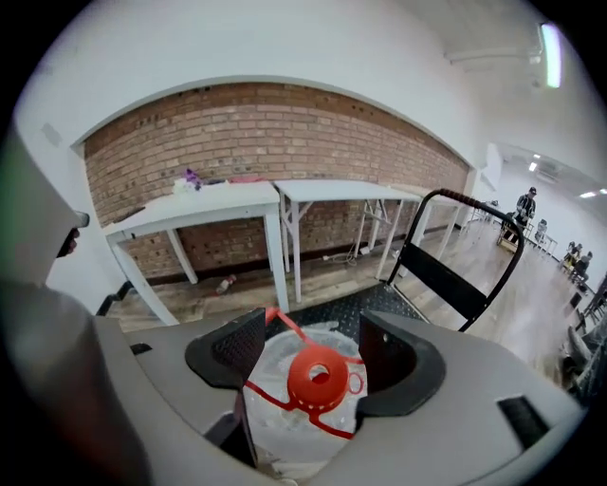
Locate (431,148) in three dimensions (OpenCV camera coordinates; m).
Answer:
(1.529, -1.205, 1.299)

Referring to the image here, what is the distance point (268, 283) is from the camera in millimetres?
1131

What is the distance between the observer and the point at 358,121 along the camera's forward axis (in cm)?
94.1

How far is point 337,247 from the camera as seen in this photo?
147.9cm

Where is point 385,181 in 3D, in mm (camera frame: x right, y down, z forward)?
(764, -629, 1309)

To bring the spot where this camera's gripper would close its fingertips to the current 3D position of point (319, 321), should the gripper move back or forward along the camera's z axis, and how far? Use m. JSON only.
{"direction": "forward", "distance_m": 0.571}

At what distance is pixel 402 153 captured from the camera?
1.213 meters

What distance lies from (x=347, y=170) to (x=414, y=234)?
30.69 inches

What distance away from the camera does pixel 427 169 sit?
1.437 metres

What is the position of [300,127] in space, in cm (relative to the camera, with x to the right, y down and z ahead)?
(-7.7, -81.4, 84.8)

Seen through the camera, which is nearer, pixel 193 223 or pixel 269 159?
pixel 193 223

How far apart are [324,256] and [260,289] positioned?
70.5cm

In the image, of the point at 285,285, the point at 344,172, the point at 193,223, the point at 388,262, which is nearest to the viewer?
the point at 193,223

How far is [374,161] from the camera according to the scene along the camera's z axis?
45.76 inches

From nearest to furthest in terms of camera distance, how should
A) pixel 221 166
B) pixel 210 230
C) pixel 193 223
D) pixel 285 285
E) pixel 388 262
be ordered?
pixel 193 223
pixel 285 285
pixel 221 166
pixel 210 230
pixel 388 262

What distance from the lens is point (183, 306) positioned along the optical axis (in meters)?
0.837

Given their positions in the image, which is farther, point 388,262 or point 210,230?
point 388,262

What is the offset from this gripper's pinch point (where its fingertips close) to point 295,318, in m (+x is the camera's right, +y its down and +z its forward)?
(-0.075, 0.342, 0.588)

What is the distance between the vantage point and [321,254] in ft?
4.717

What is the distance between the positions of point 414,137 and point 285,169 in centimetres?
149.6

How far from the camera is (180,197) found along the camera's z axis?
0.539 metres

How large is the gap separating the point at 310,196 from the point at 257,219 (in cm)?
69.1

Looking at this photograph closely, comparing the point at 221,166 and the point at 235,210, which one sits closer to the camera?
the point at 235,210

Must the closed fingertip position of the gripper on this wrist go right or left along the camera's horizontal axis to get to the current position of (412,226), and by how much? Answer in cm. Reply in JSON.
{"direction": "right", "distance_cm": 53.7}

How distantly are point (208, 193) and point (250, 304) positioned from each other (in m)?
0.773

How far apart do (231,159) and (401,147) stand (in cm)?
157.7

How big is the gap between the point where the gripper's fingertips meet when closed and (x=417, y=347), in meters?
0.083
